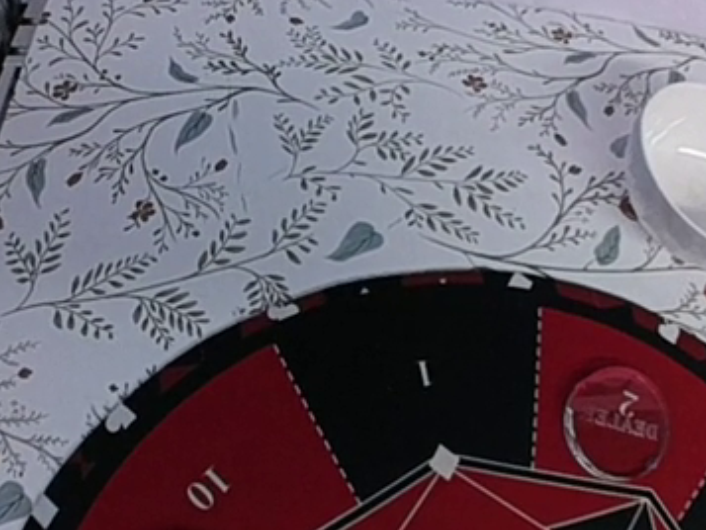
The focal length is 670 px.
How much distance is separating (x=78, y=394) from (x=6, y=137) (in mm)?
166

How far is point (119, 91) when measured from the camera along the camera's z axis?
385 millimetres

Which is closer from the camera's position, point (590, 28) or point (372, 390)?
point (372, 390)

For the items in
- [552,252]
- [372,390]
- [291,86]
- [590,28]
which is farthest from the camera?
[590,28]

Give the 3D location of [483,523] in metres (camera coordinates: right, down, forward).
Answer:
(0.061, 0.122, 0.299)

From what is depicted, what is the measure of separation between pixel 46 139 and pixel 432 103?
23.4 centimetres

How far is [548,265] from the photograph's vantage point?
365 millimetres

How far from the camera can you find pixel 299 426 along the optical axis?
310 mm

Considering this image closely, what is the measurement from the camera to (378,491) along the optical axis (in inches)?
11.83

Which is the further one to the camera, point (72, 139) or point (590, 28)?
point (590, 28)

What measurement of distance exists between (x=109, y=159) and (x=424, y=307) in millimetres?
194

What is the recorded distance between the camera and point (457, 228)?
1.210ft

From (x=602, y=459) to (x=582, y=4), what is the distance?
1.082 ft

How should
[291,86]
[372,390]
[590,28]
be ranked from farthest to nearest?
[590,28]
[291,86]
[372,390]

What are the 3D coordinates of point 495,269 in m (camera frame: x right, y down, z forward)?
(0.077, 0.003, 0.360)

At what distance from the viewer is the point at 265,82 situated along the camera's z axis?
1.309 feet

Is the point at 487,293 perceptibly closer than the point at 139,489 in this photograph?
No

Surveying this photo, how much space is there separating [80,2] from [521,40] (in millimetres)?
307

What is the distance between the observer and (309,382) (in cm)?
32.0

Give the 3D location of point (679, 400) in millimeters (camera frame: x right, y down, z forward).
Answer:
(179, 74, 336)

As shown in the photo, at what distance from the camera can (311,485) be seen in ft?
0.98

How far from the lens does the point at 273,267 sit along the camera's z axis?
0.34 meters
